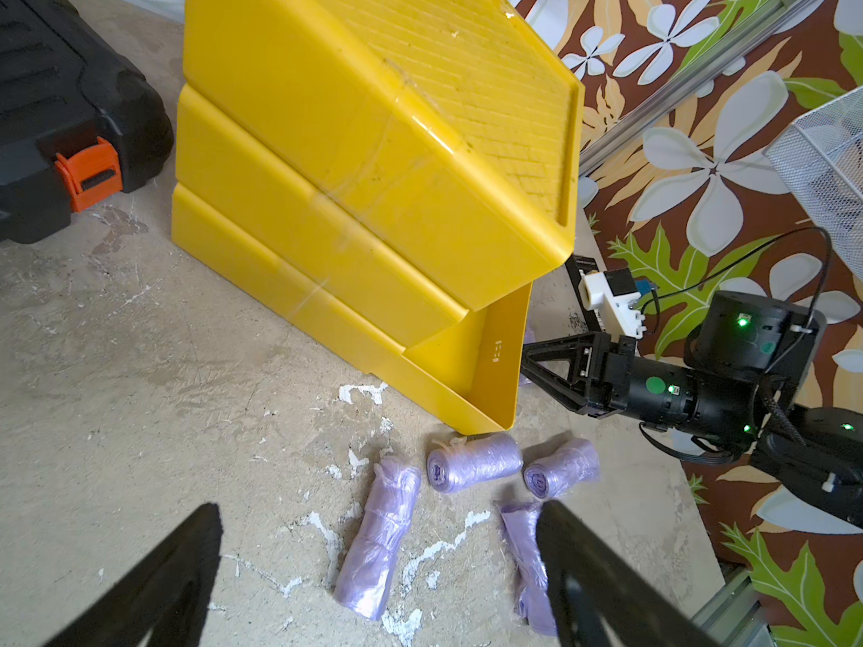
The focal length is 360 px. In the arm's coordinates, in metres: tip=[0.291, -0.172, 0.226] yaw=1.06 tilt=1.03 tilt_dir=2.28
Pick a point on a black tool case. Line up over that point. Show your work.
Black tool case: at (1, 88)
Spot straight below the gripper: (237, 518)
Error right in the picture ≈ -0.181 m
Error up in the picture ≈ 0.211 m
Picture right, in the arm's axes = (cos(yaw), sin(yaw)) = (cos(1.06), sin(1.06)) = (0.489, 0.872)
Picture up, in the arm's axes = (-sin(yaw), cos(yaw)) = (-0.872, 0.489)
Move = error right × picture right + error up × picture up = -0.181 × (0.489, 0.872) + 0.211 × (-0.872, 0.489) = (-0.273, -0.055) m
Goal = tip + move = (0.291, -0.172) + (-0.273, -0.055) = (0.018, -0.227) m
Distance to move = √((-0.273)² + (-0.055)²) = 0.278 m
Already lined up (within 0.02 m)? 0.278 ≥ 0.02, so no
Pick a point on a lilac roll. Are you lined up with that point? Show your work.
Lilac roll: at (364, 576)
Spot straight below the gripper: (237, 518)
Error right in the picture ≈ 0.090 m
Error up in the picture ≈ -0.036 m
Picture right, in the arm's axes = (cos(yaw), sin(yaw)) = (cos(1.06), sin(1.06)) = (0.489, 0.872)
Picture up, in the arm's axes = (-sin(yaw), cos(yaw)) = (-0.872, 0.489)
Move = error right × picture right + error up × picture up = 0.090 × (0.489, 0.872) + (-0.036) × (-0.872, 0.489) = (0.075, 0.061) m
Goal = tip + move = (0.291, -0.172) + (0.075, 0.061) = (0.366, -0.111) m
Distance to move = √(0.075² + 0.061²) = 0.097 m
Lined up (within 0.02 m)? 0.097 ≥ 0.02, so no
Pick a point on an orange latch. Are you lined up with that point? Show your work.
Orange latch: at (91, 173)
Spot straight below the gripper: (237, 518)
Error right in the picture ≈ -0.136 m
Error up in the picture ≈ 0.196 m
Picture right, in the arm's axes = (cos(yaw), sin(yaw)) = (cos(1.06), sin(1.06)) = (0.489, 0.872)
Picture up, in the arm's axes = (-sin(yaw), cos(yaw)) = (-0.872, 0.489)
Move = error right × picture right + error up × picture up = -0.136 × (0.489, 0.872) + 0.196 × (-0.872, 0.489) = (-0.237, -0.023) m
Goal = tip + move = (0.291, -0.172) + (-0.237, -0.023) = (0.054, -0.195) m
Distance to move = √((-0.237)² + (-0.023)²) = 0.238 m
Lined up (within 0.02 m)? 0.238 ≥ 0.02, so no
